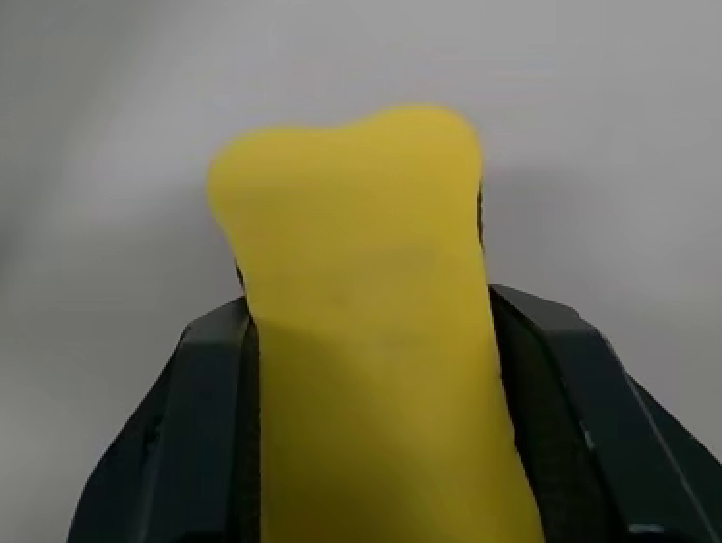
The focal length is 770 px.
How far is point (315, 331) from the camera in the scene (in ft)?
0.291

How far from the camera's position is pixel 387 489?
0.265 ft

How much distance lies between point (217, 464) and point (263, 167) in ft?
0.152

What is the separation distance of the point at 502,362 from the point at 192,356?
37mm

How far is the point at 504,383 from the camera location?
9.1 cm

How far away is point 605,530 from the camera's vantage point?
64 millimetres

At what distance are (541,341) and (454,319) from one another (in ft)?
0.037

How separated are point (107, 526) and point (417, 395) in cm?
3.6

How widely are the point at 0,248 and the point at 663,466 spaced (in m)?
0.118

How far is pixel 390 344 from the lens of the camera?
87 mm

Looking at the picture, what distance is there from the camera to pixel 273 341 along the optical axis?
8.9cm

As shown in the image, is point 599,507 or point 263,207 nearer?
point 599,507

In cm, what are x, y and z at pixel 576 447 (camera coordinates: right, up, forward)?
(1.9, -1.5, 6.9)

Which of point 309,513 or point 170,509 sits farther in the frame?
point 309,513

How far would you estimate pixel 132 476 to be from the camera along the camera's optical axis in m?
0.065

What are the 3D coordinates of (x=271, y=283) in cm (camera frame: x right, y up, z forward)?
(-1.1, -0.1, 9.2)

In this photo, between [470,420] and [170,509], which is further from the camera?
[470,420]

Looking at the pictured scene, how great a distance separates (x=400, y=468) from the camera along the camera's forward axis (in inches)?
3.20

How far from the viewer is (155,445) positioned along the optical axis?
6.7 cm

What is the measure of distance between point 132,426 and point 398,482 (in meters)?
0.028

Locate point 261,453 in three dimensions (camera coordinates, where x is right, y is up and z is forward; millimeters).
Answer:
(-11, -20, 84)
